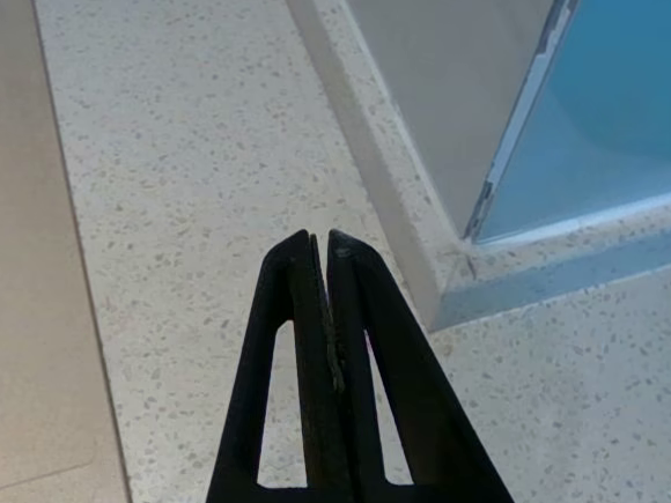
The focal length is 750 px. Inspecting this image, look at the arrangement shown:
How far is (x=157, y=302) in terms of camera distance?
35.2cm

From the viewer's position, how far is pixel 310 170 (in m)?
0.39

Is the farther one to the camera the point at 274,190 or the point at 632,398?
the point at 274,190

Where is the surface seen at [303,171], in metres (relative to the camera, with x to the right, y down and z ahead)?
(-0.018, -0.041, 0.390)

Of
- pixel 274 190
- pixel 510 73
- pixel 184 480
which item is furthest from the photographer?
pixel 274 190

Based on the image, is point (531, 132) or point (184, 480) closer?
point (531, 132)

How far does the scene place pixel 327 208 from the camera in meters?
0.38

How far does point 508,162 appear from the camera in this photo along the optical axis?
0.891 ft

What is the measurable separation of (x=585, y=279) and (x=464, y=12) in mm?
148

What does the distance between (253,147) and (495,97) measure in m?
0.17

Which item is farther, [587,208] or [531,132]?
[587,208]

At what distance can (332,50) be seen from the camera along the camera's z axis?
15.02 inches

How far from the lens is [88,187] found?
14.97 inches

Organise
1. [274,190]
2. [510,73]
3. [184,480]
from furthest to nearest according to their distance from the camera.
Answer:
[274,190] > [184,480] > [510,73]

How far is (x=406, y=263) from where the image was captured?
35.2 centimetres

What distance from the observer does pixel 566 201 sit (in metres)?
0.31

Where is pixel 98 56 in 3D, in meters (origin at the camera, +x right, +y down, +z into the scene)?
(-0.136, -0.112, 0.423)

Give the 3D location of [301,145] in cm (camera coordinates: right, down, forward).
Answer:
(-1.9, -5.6, 39.9)

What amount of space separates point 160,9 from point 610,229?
280 millimetres

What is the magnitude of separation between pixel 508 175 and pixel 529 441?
12.2cm

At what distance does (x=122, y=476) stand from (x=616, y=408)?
216 millimetres

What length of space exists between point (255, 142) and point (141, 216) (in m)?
0.07

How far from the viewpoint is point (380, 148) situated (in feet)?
1.15
